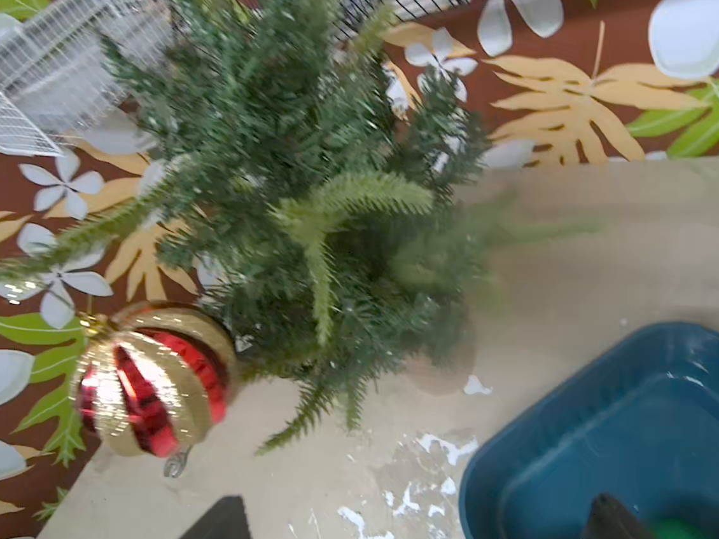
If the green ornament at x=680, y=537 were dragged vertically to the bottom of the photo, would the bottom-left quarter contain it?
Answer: no
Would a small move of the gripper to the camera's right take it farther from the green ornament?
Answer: no
